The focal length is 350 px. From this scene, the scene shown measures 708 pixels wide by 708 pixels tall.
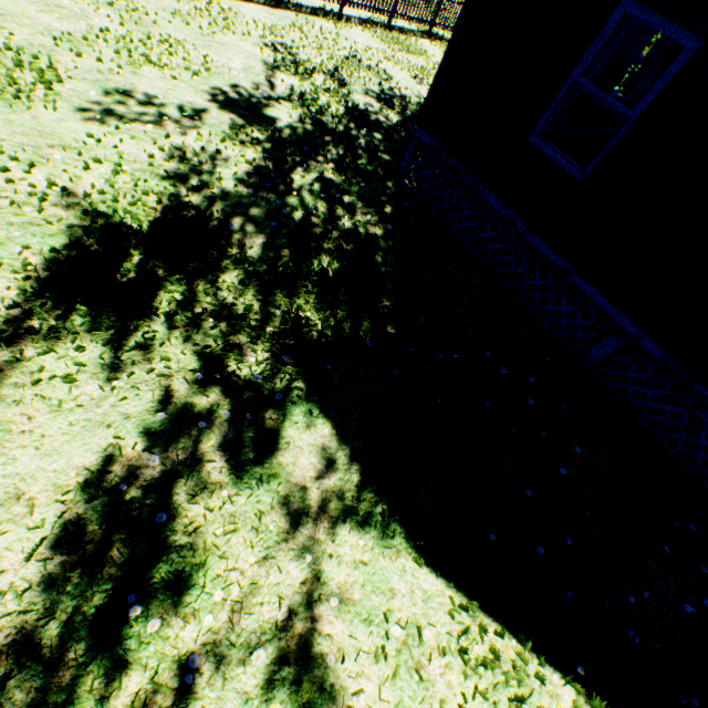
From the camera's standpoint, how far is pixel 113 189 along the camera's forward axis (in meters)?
4.78

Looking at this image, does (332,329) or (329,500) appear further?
(332,329)

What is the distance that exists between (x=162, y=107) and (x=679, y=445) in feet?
32.6

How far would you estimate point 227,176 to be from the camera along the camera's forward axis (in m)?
5.70

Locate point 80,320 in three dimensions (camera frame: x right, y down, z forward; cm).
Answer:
(-282, -35, 365)

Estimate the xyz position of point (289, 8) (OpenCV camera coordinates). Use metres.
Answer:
(-2.08, -11.09, 11.35)

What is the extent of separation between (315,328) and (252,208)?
7.82 ft

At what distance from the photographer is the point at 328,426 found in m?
3.86

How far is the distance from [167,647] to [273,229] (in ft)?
16.0

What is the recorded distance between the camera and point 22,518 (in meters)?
2.63

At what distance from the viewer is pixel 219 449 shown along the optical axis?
3.38 metres

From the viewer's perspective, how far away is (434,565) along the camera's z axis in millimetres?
3389

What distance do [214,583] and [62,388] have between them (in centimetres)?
221

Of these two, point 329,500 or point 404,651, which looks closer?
point 404,651

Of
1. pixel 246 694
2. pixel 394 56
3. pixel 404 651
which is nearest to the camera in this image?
pixel 246 694

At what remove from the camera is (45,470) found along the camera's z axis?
2873mm

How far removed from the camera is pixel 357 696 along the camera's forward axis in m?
2.29

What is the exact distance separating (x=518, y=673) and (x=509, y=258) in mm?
5558

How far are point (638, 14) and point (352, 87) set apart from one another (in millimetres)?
7160

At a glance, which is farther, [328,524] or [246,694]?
[328,524]

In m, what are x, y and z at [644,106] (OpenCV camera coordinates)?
(3.43, -2.92, 4.18)

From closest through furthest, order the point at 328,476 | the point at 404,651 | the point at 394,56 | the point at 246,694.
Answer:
1. the point at 246,694
2. the point at 404,651
3. the point at 328,476
4. the point at 394,56

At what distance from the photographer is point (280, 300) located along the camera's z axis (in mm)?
4547
